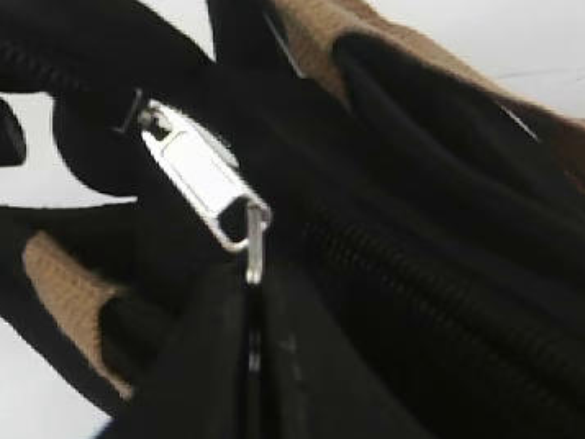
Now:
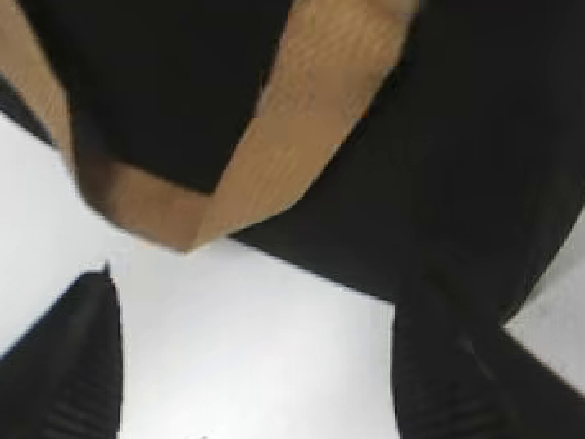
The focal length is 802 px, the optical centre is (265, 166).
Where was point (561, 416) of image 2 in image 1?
on the gripper
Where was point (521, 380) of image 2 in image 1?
on the gripper
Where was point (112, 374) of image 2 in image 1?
on the gripper
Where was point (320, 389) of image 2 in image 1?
out of view
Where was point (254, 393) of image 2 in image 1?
out of view
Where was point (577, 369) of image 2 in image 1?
out of view
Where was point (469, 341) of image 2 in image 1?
on the gripper
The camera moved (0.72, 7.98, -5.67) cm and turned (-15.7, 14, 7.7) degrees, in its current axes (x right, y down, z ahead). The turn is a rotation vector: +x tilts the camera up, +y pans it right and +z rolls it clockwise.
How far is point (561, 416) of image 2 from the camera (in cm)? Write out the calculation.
In image 1: it moves with the camera, so can't triangulate
Depth ≈ 8.0 cm
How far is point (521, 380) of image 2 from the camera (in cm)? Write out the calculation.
In image 1: it moves with the camera, so can't triangulate
Depth ≈ 8.7 cm
